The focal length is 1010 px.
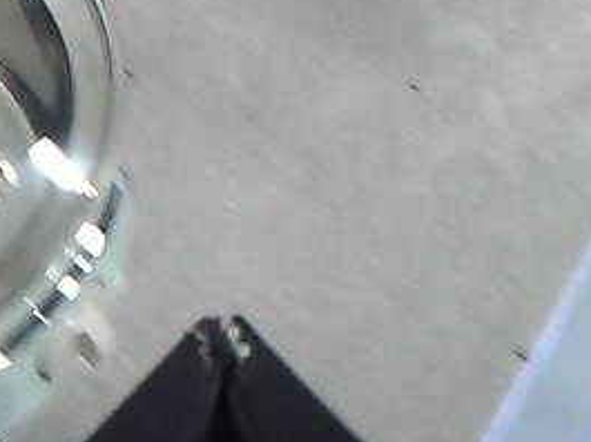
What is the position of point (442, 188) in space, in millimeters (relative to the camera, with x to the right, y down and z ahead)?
(80, -18, 556)

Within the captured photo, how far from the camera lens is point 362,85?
1.899ft

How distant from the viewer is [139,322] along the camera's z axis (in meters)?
0.481

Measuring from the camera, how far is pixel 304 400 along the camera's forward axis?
0.107 m

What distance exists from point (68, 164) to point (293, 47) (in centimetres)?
23.9

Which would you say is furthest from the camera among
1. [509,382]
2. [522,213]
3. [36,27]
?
[522,213]

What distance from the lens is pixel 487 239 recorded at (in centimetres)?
54.7

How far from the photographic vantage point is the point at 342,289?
51.3 centimetres

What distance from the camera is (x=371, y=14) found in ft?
1.988

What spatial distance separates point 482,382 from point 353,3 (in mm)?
239

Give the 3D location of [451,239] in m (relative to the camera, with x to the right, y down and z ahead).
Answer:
(0.082, 0.010, 0.541)

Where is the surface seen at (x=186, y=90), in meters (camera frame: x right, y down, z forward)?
(-0.060, -0.072, 0.549)

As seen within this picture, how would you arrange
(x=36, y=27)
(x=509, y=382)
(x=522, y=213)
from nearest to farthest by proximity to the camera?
(x=36, y=27)
(x=509, y=382)
(x=522, y=213)

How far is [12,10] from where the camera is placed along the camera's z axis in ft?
1.398

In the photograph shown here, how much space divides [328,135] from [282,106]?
3.1 centimetres

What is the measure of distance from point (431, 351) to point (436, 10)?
22.4 centimetres

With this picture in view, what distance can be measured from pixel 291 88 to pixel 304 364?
162mm

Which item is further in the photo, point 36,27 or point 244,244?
point 244,244

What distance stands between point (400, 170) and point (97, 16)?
215 mm

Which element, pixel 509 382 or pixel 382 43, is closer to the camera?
pixel 509 382

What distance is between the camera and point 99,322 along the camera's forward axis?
37.6 centimetres

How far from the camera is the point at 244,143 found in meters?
0.540

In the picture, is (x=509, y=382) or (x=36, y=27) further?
(x=509, y=382)
